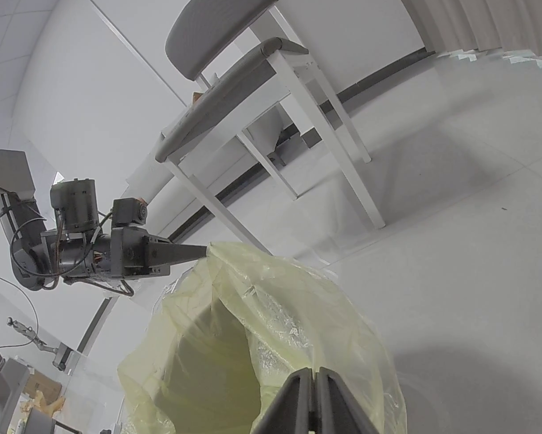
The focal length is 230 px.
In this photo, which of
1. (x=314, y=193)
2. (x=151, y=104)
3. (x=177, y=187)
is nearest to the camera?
(x=314, y=193)

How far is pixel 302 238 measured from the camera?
70.0 centimetres

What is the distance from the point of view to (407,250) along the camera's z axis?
1.302ft

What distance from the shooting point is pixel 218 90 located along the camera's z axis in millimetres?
382

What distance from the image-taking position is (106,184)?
101.27 inches

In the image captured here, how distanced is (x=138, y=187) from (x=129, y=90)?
965mm

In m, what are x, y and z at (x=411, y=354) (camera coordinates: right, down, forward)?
(0.202, 0.198, 0.254)

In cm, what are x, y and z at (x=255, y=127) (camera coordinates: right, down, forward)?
(-9.9, -51.4, 131.5)

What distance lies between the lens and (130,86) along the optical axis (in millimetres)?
1990

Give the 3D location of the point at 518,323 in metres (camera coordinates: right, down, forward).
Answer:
(0.321, 0.129, 0.170)

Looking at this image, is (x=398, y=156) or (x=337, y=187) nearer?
(x=398, y=156)

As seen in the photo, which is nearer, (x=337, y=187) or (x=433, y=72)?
(x=337, y=187)

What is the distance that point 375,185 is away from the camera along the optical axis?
0.640 meters

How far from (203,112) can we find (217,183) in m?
1.145

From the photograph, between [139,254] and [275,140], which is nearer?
[139,254]

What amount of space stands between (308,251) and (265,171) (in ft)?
3.783

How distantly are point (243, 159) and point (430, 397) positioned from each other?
141.9 cm

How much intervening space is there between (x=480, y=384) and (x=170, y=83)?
2603mm

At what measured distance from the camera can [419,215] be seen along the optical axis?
441 mm

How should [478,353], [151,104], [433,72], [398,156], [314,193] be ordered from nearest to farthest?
[478,353] < [398,156] < [314,193] < [433,72] < [151,104]

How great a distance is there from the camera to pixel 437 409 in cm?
17.4

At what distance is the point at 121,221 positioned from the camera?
25.5 centimetres

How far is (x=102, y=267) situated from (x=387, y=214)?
1.832ft
